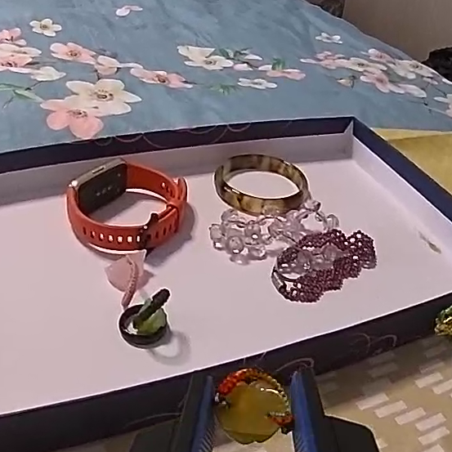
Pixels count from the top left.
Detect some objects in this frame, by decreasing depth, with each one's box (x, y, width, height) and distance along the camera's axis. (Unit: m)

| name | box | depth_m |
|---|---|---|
| brown bangle | [215, 154, 94, 63] | 0.309 |
| red smartwatch | [66, 159, 122, 93] | 0.287 |
| dark red bead bracelet | [272, 229, 105, 73] | 0.278 |

